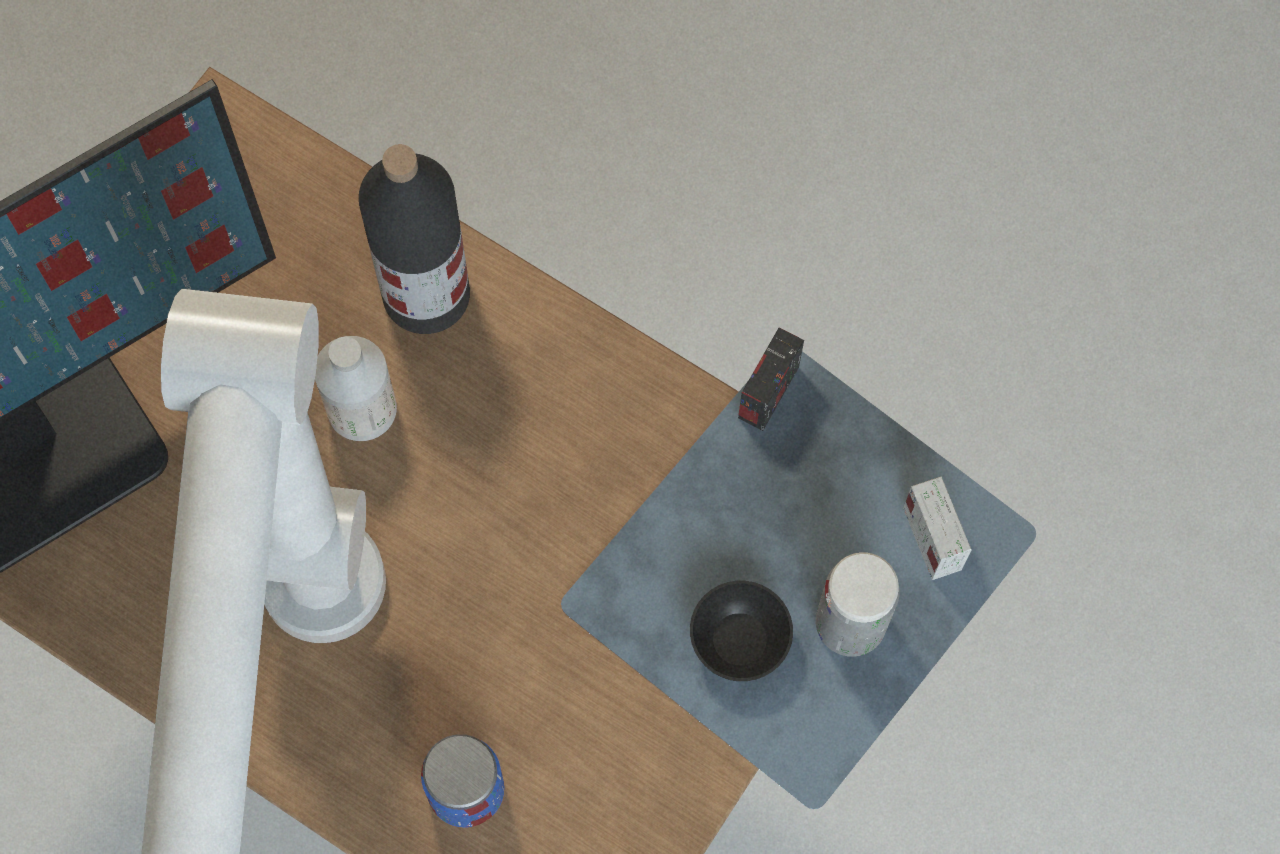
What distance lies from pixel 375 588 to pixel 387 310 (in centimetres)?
29.1

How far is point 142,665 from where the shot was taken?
2.307m

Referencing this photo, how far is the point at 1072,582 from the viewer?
10.509ft

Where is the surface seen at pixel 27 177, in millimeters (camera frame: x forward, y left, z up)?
(3382, 851, 347)

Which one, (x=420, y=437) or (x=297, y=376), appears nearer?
(x=297, y=376)

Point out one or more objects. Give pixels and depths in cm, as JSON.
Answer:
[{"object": "bowl", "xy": [741, 631], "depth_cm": 231.6}, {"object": "bottle", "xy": [415, 240], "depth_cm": 220.0}]

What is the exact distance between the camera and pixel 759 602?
2313mm

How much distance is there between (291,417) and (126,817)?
4.771 feet

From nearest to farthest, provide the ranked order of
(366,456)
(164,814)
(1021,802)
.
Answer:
(164,814), (366,456), (1021,802)

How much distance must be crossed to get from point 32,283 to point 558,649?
605 millimetres

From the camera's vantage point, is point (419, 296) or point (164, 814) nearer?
point (164, 814)

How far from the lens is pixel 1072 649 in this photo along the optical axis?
3174mm

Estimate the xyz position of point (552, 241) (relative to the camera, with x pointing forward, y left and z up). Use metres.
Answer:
(3.356, 0.121, 0.256)

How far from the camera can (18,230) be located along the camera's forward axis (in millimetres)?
1976

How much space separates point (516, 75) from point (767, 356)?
1.226m

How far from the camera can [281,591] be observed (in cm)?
229.5

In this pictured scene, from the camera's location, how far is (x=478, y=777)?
85.79 inches

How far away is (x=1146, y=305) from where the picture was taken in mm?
3332
